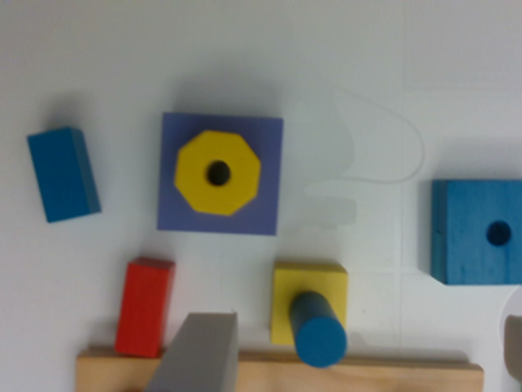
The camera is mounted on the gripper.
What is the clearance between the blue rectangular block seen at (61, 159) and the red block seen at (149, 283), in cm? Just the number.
4.3

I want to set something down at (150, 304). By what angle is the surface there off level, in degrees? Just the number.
1

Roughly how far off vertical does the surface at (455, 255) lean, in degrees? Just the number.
89

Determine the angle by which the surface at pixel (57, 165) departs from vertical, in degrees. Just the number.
89

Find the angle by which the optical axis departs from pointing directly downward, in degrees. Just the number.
2

